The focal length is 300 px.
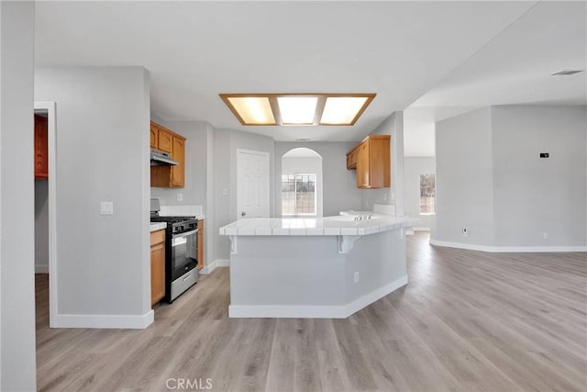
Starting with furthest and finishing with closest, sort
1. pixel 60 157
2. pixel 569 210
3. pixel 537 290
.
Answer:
pixel 569 210 → pixel 537 290 → pixel 60 157

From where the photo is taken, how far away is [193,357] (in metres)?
2.15

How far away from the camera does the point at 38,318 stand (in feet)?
9.42

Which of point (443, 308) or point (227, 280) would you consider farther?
point (227, 280)

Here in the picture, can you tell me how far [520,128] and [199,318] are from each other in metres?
6.41

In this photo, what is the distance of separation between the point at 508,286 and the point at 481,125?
3452 mm

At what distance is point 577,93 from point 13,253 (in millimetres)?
7129

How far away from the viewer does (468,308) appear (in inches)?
120

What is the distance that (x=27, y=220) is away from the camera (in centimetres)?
158

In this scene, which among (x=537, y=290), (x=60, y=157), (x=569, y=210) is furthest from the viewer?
(x=569, y=210)

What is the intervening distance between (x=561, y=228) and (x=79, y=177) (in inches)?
299

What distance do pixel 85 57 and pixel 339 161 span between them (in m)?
4.95

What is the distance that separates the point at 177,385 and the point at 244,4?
240 cm

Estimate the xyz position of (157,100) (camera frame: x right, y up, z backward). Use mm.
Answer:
(-1676, 1174, -3650)

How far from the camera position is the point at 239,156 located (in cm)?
527

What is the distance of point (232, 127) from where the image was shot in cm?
500

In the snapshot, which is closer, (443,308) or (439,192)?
(443,308)

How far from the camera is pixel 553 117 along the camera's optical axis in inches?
223

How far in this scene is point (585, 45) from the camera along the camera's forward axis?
309 centimetres

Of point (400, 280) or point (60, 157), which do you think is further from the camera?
point (400, 280)

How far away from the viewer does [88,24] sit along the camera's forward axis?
6.76 feet

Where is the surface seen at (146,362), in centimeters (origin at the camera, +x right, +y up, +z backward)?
(-104, -118, -210)

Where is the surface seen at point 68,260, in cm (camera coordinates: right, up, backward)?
(-201, -57, -265)
